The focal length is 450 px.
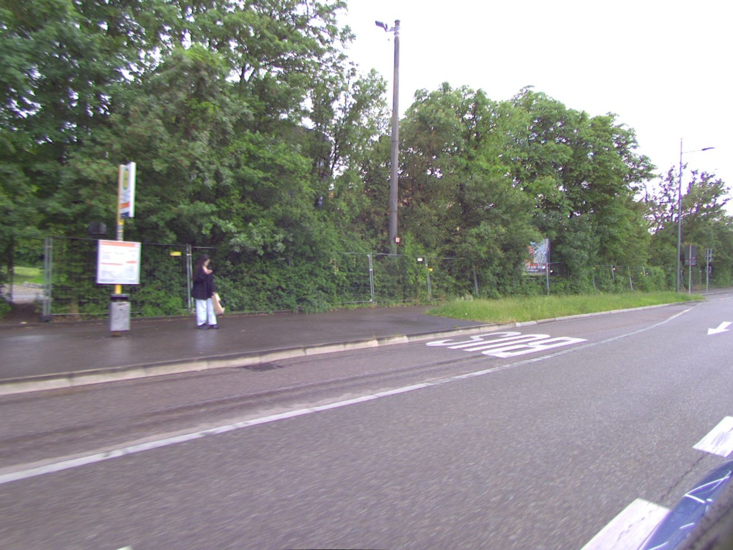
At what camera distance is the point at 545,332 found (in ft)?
41.2

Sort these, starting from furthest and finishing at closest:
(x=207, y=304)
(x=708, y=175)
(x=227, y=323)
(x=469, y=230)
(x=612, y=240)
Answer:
(x=708, y=175) > (x=612, y=240) > (x=469, y=230) > (x=227, y=323) > (x=207, y=304)

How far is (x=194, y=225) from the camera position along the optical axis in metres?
12.5

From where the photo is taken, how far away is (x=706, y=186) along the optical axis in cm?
4429

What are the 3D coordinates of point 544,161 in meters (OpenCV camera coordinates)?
(10.97, -6.78, 28.97)

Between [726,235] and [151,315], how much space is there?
209 feet

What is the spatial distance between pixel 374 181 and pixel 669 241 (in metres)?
40.2

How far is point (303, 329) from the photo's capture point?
10.5m

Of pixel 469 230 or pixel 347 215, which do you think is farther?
pixel 469 230

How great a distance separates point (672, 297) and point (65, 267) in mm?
28826

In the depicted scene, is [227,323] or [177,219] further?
[177,219]

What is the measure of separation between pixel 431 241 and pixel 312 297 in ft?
29.2

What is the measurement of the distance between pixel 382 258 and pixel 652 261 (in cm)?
3003

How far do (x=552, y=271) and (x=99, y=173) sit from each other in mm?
26508

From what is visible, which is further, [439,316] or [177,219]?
[439,316]

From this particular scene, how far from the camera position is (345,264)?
54.4 feet

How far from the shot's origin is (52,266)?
10.8 metres

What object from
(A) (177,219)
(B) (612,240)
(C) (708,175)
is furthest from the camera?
(C) (708,175)

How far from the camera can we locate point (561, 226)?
30.1 meters

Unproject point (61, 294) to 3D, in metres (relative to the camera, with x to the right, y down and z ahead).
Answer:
(-7.44, 0.47, 10.60)

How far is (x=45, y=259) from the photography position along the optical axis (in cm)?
1053

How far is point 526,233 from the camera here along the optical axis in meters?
22.4

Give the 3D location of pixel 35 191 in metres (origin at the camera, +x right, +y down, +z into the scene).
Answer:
(-9.16, -2.23, 11.96)
